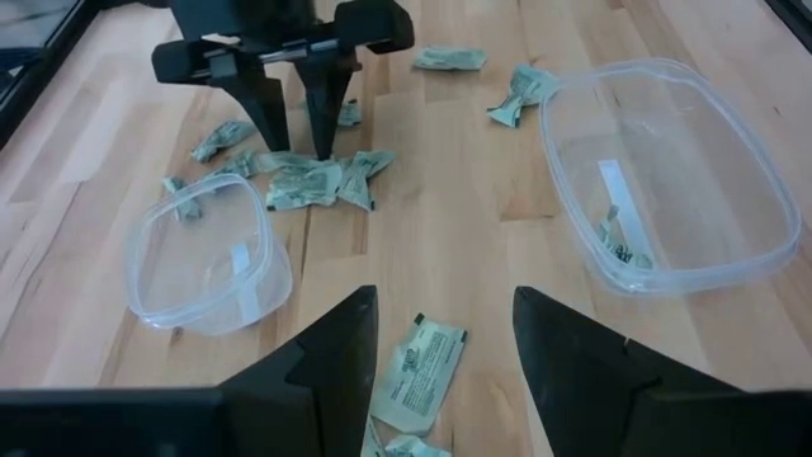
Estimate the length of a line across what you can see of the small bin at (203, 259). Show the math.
Actual size ≈ 8.8 cm
Edge pixels: (127, 292), (273, 231)
Size in pixels = √((273 − 127)² + (292 − 231)²) = 158 px
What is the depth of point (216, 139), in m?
0.351
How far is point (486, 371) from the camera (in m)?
0.217
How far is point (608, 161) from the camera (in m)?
0.272
